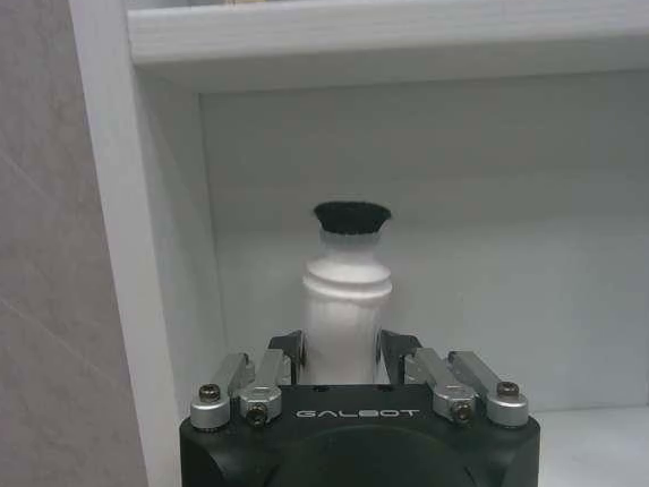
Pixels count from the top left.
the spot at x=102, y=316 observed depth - 27.7 centimeters
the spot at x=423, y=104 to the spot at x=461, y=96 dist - 2.2 centimeters
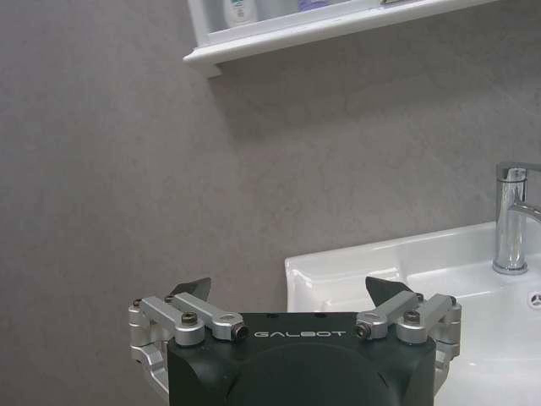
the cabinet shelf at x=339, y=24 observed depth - 47.6 centimeters
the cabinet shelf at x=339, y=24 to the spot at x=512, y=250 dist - 47.5 centimeters
